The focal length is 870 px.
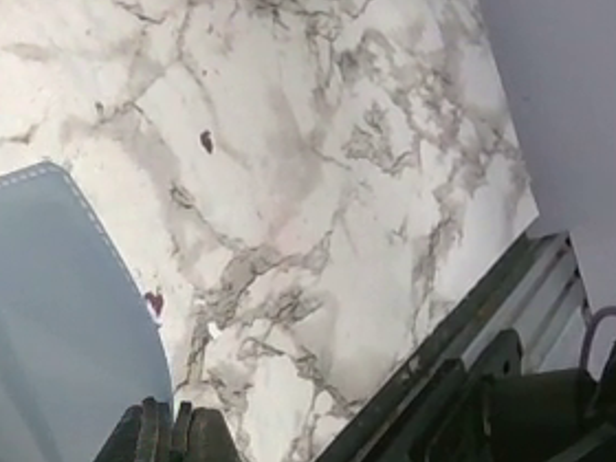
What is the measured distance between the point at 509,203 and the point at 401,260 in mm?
234

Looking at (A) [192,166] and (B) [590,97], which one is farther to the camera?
(B) [590,97]

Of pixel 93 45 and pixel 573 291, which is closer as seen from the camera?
pixel 93 45

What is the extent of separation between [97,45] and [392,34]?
11.22 inches

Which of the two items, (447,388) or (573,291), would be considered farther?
(573,291)

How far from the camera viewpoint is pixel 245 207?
0.359 m

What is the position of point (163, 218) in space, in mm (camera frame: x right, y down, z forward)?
(-52, -4, 309)

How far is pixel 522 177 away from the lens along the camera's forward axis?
74.1cm

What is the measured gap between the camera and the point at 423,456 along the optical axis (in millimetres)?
439

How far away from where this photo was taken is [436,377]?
0.490 metres

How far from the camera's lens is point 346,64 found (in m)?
0.479

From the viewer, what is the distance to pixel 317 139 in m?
0.430

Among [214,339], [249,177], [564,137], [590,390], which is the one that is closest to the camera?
[214,339]

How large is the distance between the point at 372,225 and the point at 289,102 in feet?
0.285

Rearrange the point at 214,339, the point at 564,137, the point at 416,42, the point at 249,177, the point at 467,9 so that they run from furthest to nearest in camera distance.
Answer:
the point at 564,137, the point at 467,9, the point at 416,42, the point at 249,177, the point at 214,339

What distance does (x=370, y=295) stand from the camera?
44.1cm

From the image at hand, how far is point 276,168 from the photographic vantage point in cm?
38.9

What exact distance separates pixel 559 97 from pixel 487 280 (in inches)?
8.56

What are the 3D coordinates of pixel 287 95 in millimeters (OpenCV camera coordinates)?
(-11, -62, 412)

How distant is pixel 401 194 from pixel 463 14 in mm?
244

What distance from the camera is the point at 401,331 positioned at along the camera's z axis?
0.465 m

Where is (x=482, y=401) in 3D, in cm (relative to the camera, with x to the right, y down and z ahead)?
(10.0, 9.9, 50.2)

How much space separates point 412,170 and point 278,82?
14.7cm
